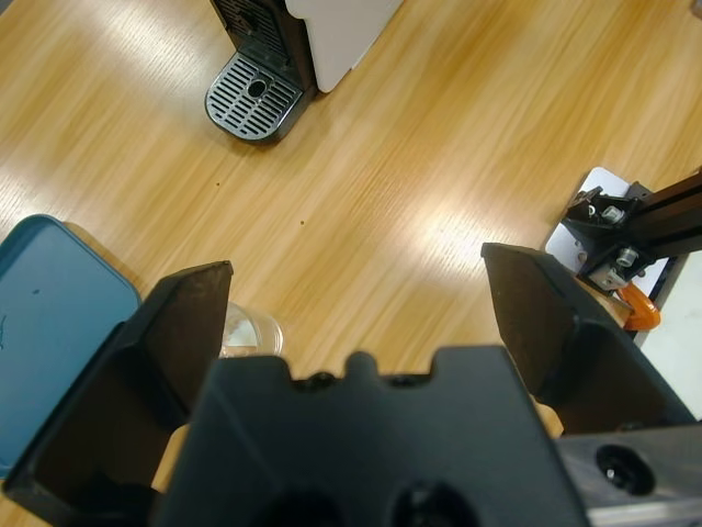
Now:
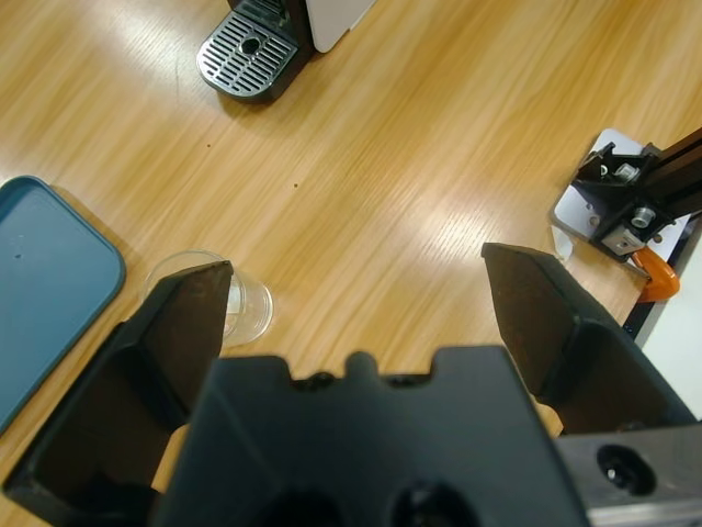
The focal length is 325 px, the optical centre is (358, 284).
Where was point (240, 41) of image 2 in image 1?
[247, 83]
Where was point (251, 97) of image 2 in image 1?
[259, 140]
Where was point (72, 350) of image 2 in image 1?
hidden
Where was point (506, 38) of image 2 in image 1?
[501, 77]
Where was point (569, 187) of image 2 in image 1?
[560, 224]
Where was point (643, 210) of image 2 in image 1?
[627, 251]
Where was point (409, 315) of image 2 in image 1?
[411, 346]
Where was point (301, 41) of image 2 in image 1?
[305, 84]
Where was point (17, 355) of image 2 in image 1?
[39, 387]
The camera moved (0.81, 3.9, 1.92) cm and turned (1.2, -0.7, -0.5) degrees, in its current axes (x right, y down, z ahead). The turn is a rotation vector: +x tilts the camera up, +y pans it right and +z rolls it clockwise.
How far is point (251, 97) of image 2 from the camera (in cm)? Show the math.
Match in image 1: (259, 140)
Lens distortion: small
With the camera's turn undone = (259, 140) rotated by (-1.2, 0.7, 0.5) degrees = (265, 148)
Parallax in y = 148 - 97 = 51 px
Pixels from centre = 148 - 284 = -136 px
Depth = (focal length * move down - pixels from centre * move ahead) / parallax = (325 * 3.9 - (-136) * 1.92) / 51 = (1267.5 - (-261.12)) / 51 = 1528.62 / 51 = 30.0 cm
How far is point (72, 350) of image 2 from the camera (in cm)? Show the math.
Match in image 1: hidden, so can't triangulate
Depth ≈ 29.9 cm
